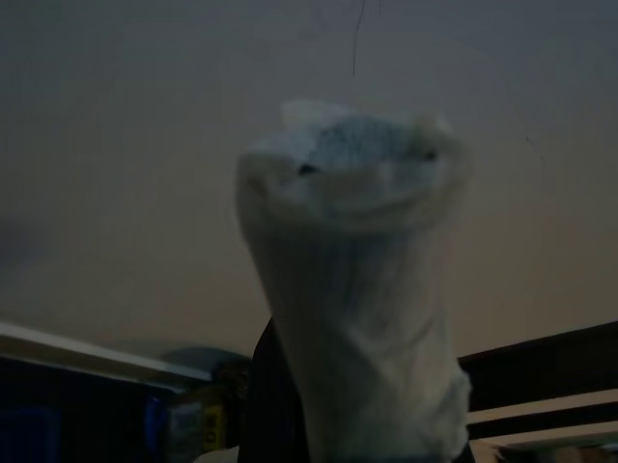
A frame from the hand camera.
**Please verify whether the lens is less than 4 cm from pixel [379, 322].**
nope

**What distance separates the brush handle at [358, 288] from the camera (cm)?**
7.6 cm

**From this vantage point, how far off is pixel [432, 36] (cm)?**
29.4 cm

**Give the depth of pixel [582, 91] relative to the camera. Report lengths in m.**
0.342 m

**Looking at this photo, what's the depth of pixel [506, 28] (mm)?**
296 mm

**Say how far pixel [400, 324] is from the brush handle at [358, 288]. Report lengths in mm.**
12 mm

